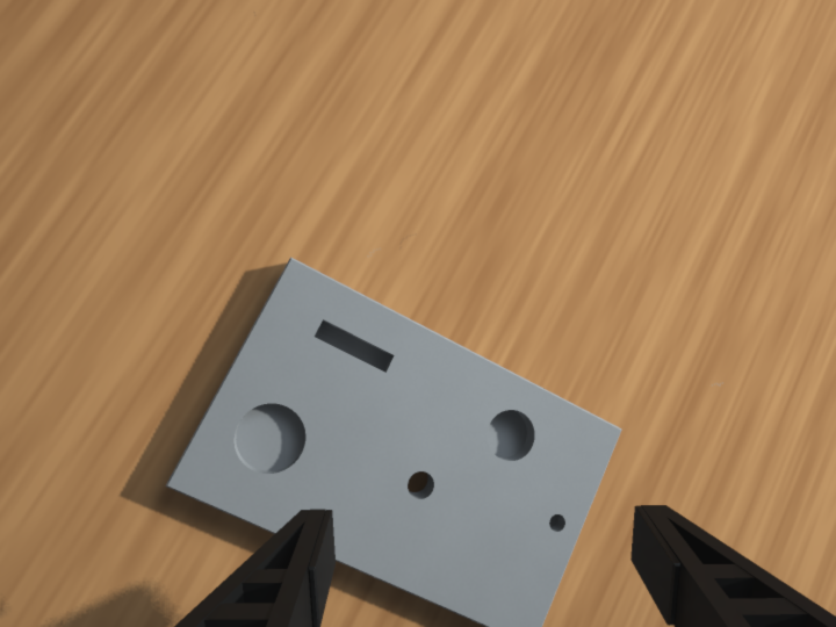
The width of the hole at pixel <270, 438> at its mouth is 1.8 centimeters.
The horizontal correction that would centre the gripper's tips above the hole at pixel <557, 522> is 4.0 centimeters.
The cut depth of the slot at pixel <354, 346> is 0.6 centimeters.
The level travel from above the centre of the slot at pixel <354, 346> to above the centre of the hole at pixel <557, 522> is 7.8 centimeters.
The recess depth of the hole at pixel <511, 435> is 0.6 centimeters.
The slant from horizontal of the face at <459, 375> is 0 deg.
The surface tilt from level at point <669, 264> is 0 deg.
